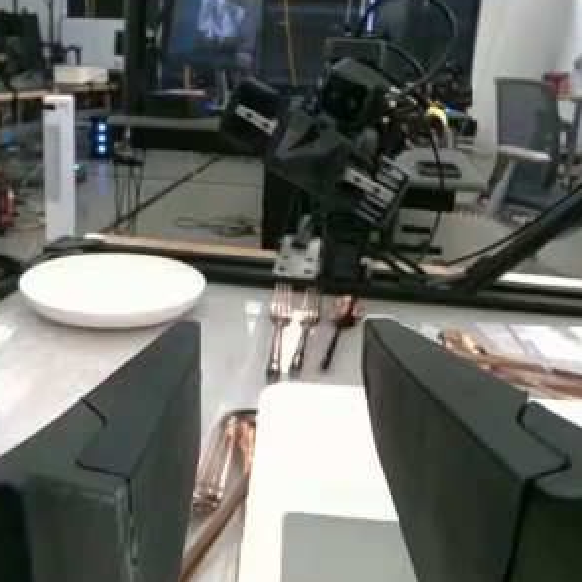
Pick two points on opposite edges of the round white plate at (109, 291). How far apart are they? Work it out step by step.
Physical size ≈ 18.7 cm
Opposite edges: (22, 291), (202, 291)
Size in pixels = 202 - 22 = 180 px
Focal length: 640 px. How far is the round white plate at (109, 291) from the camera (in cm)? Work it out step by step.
Depth = focal length · physical size / size in pixels = 640 · 18.7 / 180 = 66.5 cm
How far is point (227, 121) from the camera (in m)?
0.617
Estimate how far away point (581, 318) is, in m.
0.709
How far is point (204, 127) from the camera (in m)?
1.437
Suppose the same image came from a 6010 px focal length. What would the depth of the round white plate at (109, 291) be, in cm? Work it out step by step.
Depth = focal length · physical size / size in pixels = 6010 · 18.7 / 180 = 624.4 cm
